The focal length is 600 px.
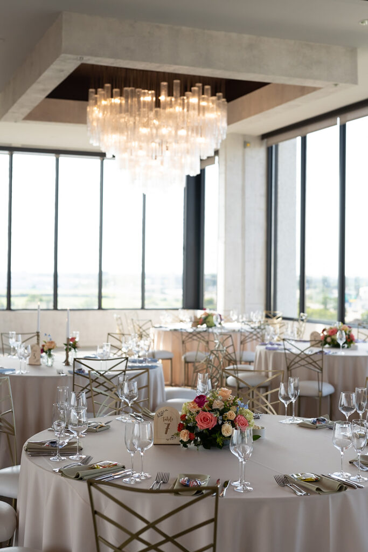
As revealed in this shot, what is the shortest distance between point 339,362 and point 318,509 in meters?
4.37

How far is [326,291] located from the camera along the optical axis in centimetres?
1048

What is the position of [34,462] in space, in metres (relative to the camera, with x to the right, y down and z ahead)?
(-0.72, 0.89, 2.86)

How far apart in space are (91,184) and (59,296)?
262cm

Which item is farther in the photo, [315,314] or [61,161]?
[61,161]

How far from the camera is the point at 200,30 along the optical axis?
22.2 ft

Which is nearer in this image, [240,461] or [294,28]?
[240,461]

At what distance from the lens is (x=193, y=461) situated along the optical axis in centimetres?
292

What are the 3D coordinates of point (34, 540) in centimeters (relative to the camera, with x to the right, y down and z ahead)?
(-71, 125, 283)

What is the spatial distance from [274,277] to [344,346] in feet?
15.9

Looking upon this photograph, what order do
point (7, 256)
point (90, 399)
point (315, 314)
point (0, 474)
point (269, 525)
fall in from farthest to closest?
point (7, 256) → point (315, 314) → point (90, 399) → point (0, 474) → point (269, 525)

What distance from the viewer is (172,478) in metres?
2.66

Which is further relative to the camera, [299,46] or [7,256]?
[7,256]

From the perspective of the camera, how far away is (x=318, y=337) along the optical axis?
768 cm

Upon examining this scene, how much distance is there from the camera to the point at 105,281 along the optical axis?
1353 centimetres

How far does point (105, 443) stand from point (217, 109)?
19.9 ft

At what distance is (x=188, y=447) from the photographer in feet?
10.3

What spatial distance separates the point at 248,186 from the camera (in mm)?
11930

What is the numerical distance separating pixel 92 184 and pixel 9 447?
9955 mm

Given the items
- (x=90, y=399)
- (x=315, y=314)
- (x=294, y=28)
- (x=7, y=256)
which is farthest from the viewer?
(x=7, y=256)

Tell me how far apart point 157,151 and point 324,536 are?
21.5 ft

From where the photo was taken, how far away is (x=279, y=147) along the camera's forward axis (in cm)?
1179

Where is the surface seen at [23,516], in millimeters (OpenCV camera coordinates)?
(-790, 1188, 2945)
